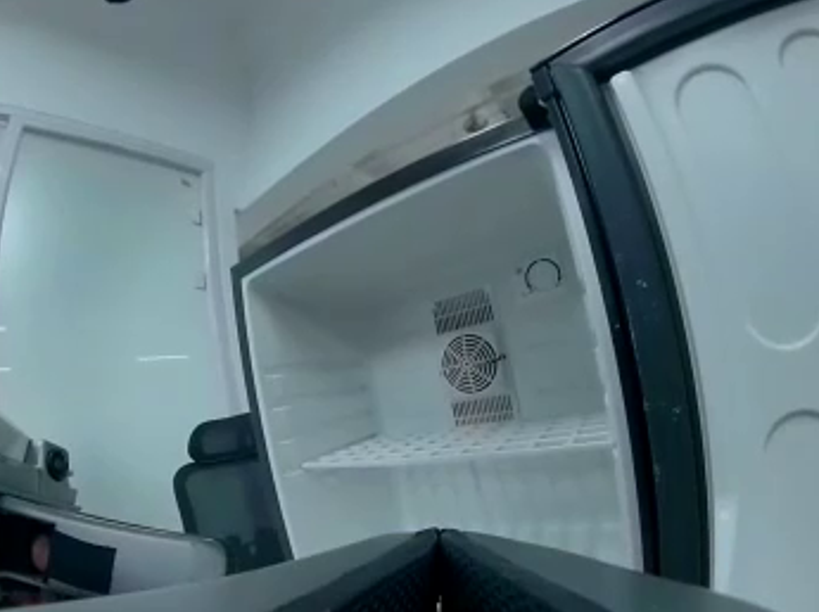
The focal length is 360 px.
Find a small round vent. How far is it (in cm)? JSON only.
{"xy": [473, 361], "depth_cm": 48.4}
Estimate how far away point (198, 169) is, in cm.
144.6
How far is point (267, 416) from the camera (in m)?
0.39
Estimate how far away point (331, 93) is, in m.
1.34
